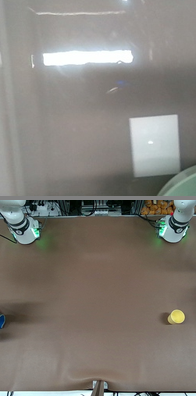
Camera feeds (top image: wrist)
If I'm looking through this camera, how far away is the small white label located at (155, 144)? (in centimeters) 23.1
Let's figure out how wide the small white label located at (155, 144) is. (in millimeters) 36
